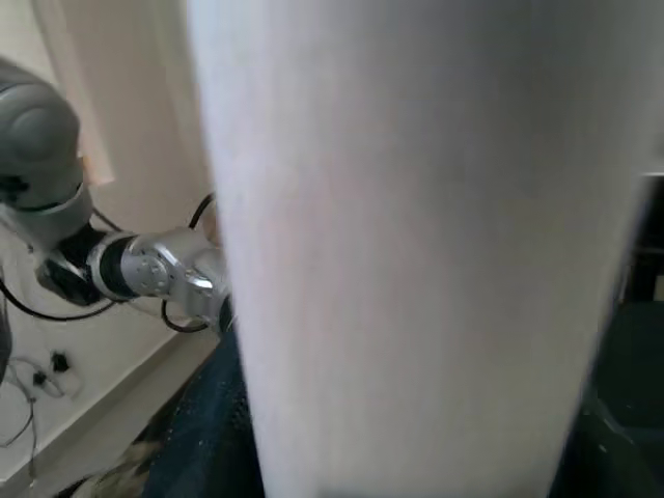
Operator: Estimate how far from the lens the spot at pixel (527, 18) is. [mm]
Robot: Approximately 39 millimetres
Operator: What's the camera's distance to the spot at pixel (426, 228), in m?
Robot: Approximately 0.047 metres
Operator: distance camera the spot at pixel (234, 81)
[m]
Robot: Approximately 0.049 metres
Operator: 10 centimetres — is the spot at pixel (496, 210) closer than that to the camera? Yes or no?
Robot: Yes
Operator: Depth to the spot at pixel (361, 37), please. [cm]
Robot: Approximately 4.2 centimetres
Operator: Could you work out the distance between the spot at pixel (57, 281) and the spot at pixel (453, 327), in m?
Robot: Approximately 0.400 metres
